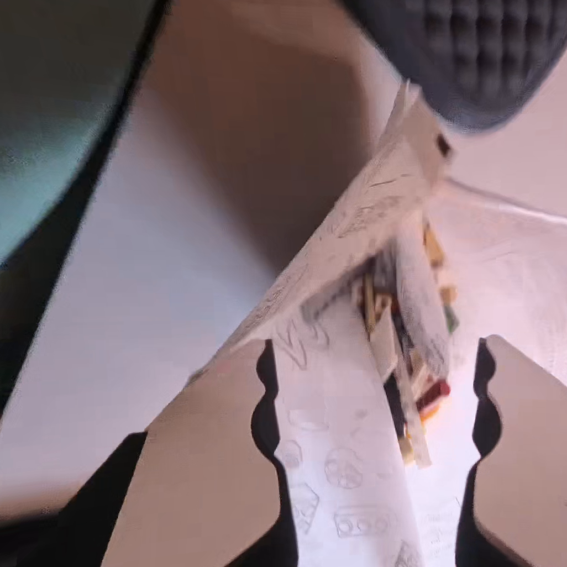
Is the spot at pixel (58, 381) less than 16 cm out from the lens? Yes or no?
no
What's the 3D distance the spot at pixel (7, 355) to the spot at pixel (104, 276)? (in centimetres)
6.1
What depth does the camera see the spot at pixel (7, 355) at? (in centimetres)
23.9
